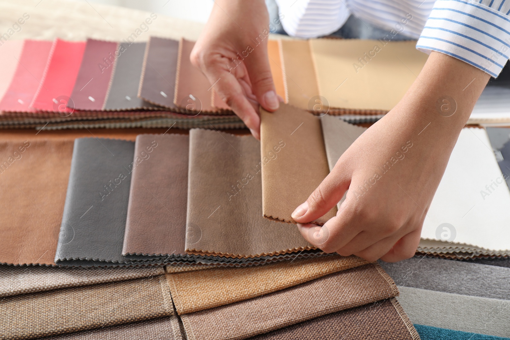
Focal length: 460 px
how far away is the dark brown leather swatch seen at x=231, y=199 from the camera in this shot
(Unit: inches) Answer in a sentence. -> In this image, the depth of the dark brown leather swatch seen at x=231, y=199 is roughly 13.9 in.
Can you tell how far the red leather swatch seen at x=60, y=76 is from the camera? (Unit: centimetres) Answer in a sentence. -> The red leather swatch seen at x=60, y=76 is at a depth of 43.9 cm.
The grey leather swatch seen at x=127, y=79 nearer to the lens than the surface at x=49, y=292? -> No.
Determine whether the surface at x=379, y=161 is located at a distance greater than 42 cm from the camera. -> No.
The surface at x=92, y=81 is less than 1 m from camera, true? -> Yes.
